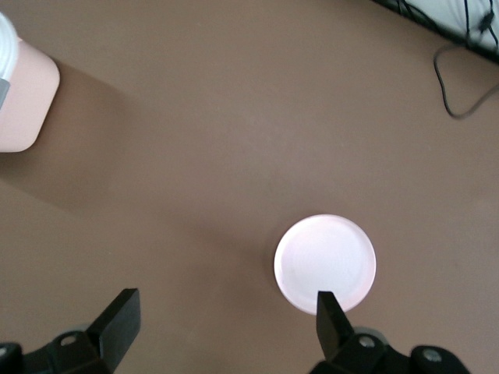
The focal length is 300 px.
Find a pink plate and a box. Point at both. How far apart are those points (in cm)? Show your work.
Pink plate: at (323, 263), depth: about 56.1 cm
Box: at (24, 101), depth: about 49.5 cm
Gap across the image: about 58.5 cm
Depth gap = 56.1 - 49.5 = 6.6 cm
Total distance = sqrt(gap across the image^2 + depth gap^2) = sqrt(58.5^2 + 6.6^2) = 58.9 cm
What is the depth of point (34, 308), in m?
0.594
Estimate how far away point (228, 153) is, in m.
0.571
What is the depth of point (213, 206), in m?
0.575
